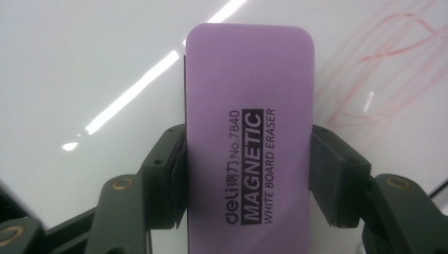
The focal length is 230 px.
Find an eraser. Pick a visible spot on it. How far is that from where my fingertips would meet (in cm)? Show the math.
Where the fingertips would meet: at (244, 140), depth ≈ 11.2 cm
Eraser: at (249, 74), depth ≈ 7.8 cm
Forward = object depth - fingertip depth = 7.8 - 11.2 = -3.4 cm
Right of the fingertips ≈ -0.2 cm
Down from the fingertips ≈ -2.4 cm
Straight-line distance = √(forward² + right² + down²) = √((-3.4)² + (-0.2)² + (-2.4)²) = 4.2 cm
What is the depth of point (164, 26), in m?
0.107
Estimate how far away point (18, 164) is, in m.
0.104
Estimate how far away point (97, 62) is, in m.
0.105
